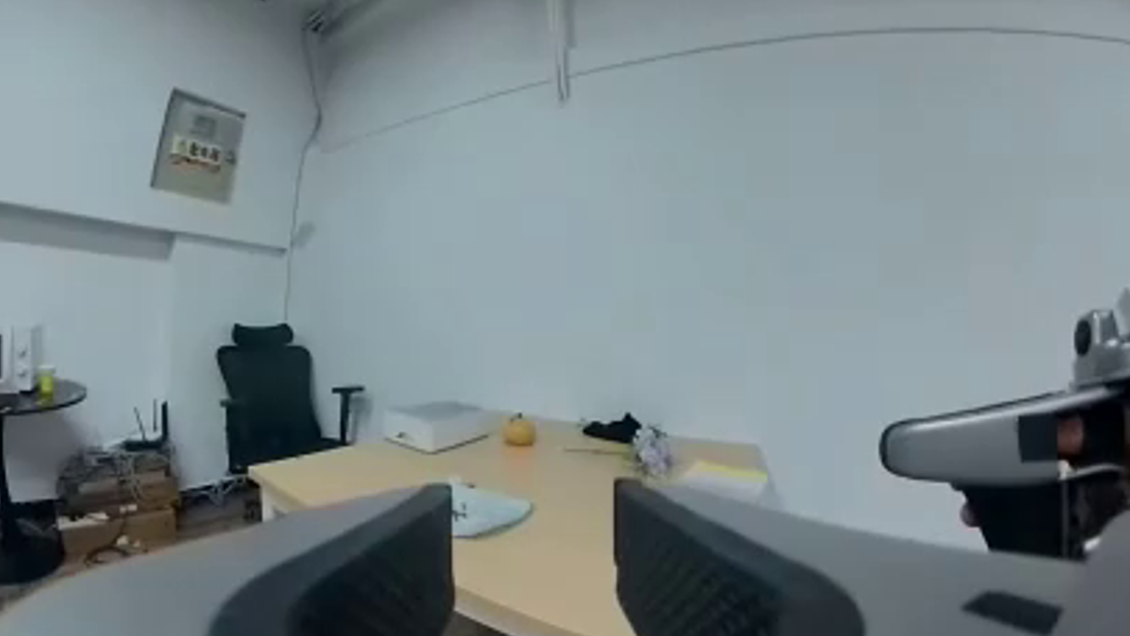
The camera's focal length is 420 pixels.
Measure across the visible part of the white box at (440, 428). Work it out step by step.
True size ≈ 32.3 cm
Edges: (383, 428), (492, 428)
Size in pixels = 492 − 383 = 109 px
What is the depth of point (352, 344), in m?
2.074
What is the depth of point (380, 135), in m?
2.136
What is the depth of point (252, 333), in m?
2.043
